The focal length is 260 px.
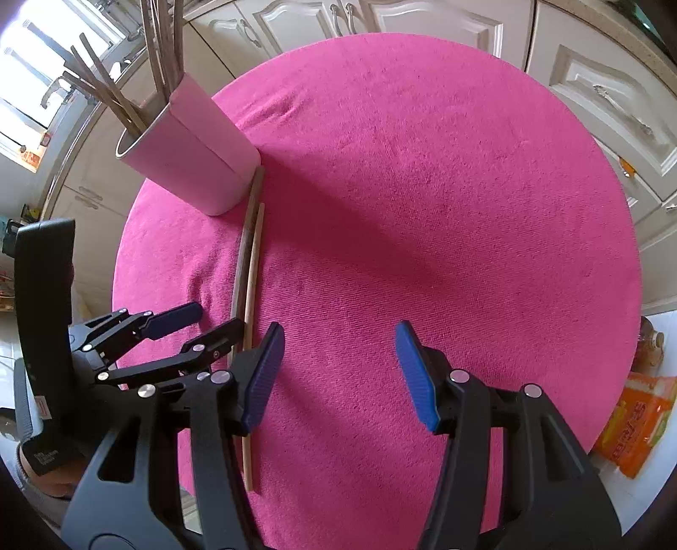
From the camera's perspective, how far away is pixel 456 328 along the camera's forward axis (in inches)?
5.37

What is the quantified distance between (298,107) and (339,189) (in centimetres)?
11.1

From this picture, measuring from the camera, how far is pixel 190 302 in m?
0.18

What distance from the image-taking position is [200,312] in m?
0.19

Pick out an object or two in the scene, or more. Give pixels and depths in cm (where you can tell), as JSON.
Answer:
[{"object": "bottle", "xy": [650, 343]}, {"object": "orange packet", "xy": [635, 427]}, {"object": "cup", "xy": [191, 157], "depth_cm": 14.9}]

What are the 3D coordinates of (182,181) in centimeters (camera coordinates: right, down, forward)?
(-11.6, -5.8, 16.1)

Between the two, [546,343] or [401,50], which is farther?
[401,50]

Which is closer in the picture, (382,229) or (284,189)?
(382,229)

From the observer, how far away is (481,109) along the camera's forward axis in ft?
0.55

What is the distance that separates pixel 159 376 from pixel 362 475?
0.442 ft

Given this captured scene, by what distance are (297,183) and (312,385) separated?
14.6 cm

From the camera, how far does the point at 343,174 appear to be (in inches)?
7.32

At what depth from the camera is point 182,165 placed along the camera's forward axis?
0.15 meters

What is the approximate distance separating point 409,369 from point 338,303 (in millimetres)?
73

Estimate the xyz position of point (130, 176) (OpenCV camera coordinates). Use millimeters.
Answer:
(-928, -371, 833)

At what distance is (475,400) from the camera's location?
65mm

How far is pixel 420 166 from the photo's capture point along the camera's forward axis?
0.17 metres
